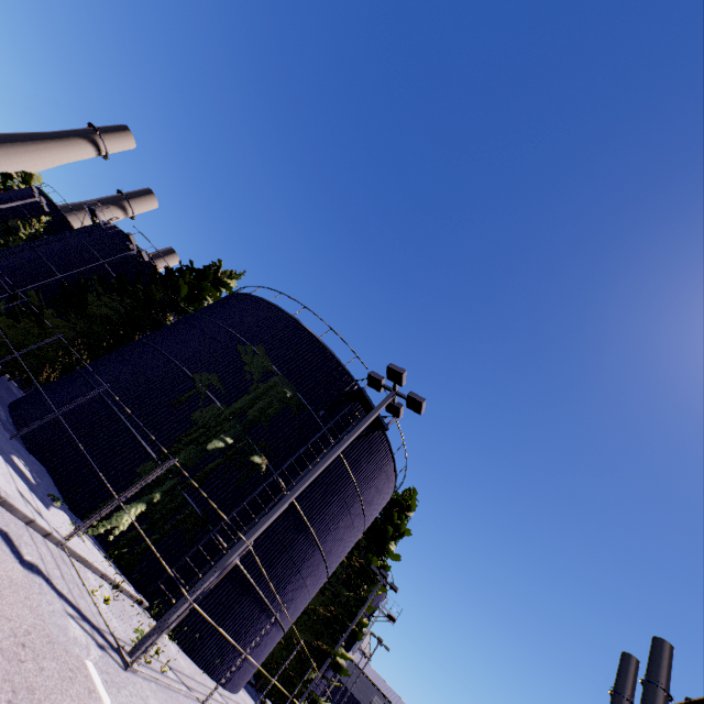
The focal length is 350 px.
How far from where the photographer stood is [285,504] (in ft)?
32.5

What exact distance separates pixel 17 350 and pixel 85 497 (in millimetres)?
12243

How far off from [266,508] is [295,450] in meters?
2.68

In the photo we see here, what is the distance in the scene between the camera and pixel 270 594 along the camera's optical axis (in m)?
15.0

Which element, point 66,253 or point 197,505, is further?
point 66,253

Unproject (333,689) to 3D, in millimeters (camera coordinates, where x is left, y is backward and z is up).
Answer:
(2514, -48750, -46693)

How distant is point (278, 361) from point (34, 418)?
32.9 ft

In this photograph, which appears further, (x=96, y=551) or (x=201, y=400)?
(x=201, y=400)

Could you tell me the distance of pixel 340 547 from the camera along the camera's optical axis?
730 inches

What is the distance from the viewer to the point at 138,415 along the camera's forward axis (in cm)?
1449

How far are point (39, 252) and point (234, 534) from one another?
28.4 meters

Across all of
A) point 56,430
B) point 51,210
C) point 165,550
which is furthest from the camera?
point 51,210

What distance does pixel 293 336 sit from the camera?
18.7 meters

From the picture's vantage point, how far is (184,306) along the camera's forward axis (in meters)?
25.5

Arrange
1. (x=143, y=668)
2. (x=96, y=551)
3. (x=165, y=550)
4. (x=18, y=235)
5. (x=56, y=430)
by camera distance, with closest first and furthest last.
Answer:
(x=143, y=668)
(x=96, y=551)
(x=165, y=550)
(x=56, y=430)
(x=18, y=235)

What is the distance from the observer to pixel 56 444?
13.3m

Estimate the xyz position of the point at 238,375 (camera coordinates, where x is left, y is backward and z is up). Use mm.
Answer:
(5357, -16562, -1113)

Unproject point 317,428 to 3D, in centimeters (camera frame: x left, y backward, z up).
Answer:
(167, -1695, -368)

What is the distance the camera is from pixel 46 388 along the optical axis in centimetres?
1638

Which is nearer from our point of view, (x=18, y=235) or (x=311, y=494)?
(x=311, y=494)

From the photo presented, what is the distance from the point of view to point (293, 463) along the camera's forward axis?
1555 cm

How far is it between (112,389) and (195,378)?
341 cm

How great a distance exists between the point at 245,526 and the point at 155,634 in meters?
6.63
